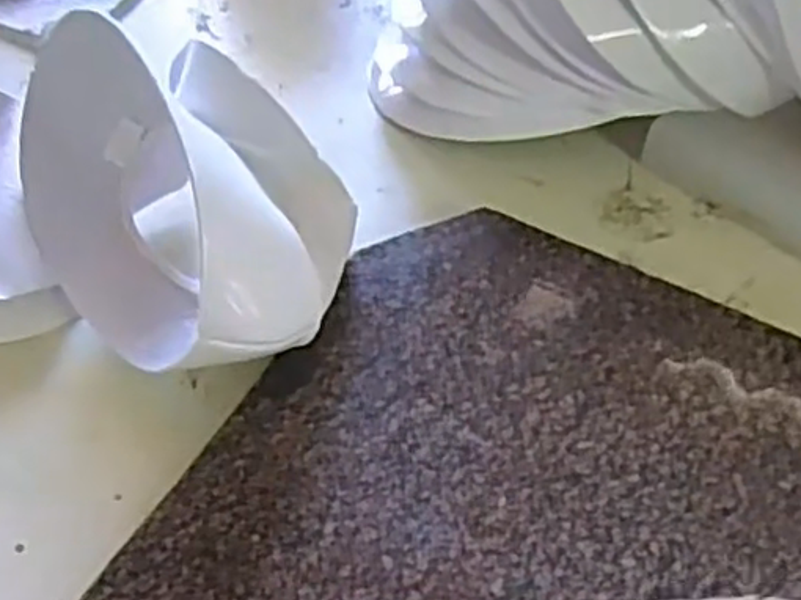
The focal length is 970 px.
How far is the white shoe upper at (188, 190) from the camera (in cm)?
39.5
